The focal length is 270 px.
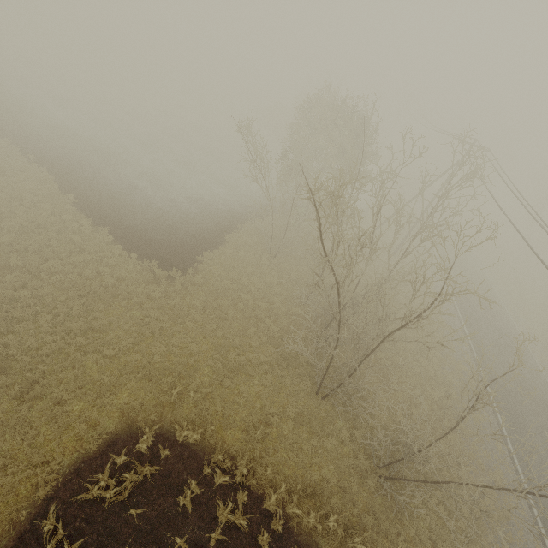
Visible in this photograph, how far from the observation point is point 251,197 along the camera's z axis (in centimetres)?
2897

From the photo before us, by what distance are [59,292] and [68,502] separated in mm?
9612

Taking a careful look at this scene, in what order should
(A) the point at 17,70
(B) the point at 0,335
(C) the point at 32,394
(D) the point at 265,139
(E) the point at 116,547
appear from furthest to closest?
(D) the point at 265,139
(A) the point at 17,70
(B) the point at 0,335
(C) the point at 32,394
(E) the point at 116,547

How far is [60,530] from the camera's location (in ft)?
28.1

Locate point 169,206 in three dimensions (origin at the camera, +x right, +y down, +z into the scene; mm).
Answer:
(-8829, -5658, 23062)

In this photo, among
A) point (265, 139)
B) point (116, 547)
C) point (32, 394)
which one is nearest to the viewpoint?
point (116, 547)

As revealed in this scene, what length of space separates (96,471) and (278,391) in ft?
27.2

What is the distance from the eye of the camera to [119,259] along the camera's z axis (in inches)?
665

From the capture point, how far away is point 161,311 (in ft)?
50.8

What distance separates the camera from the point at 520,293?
34.0 m

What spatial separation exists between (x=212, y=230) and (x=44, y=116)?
68.6 ft

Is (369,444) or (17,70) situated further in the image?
(17,70)

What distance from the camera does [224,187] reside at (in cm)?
2869

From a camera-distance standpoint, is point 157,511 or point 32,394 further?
point 32,394

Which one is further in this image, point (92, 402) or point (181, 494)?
point (92, 402)

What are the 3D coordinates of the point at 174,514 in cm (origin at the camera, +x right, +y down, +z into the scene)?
(-371, 892, 1018)

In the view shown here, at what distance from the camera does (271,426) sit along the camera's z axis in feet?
44.2

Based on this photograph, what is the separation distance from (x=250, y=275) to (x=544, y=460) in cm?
2207

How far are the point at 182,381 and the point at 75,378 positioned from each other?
4.54 metres
